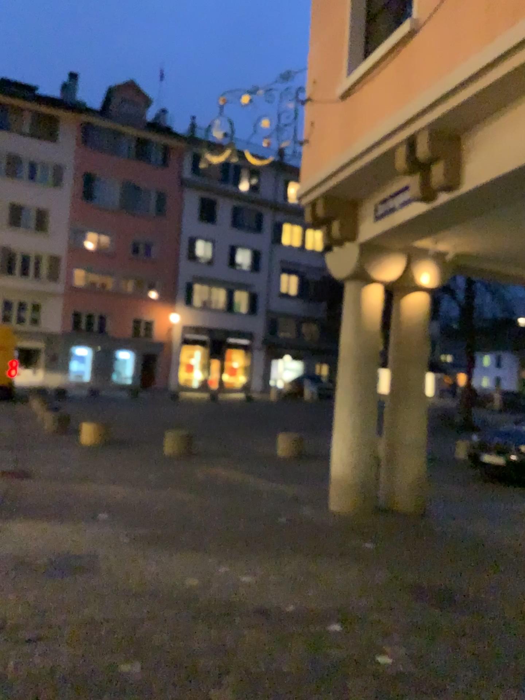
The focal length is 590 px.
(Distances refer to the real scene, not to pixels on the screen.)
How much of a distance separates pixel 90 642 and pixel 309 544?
7.65 ft

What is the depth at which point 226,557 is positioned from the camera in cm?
447

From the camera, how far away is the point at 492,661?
3002mm

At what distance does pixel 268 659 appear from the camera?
2.89 metres

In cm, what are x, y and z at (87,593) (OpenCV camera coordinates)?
(-106, 152, 359)

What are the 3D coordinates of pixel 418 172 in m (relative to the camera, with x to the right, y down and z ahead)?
(1.32, -1.44, 4.98)

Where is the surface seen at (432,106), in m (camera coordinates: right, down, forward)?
(1.31, -1.81, 4.53)

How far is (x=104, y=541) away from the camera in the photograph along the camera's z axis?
188 inches

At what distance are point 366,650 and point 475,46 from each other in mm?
3921

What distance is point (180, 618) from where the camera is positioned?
3.29 m

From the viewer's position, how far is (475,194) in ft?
14.7

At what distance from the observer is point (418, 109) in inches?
187

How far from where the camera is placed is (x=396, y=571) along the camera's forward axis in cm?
431

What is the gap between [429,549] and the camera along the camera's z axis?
4910 mm
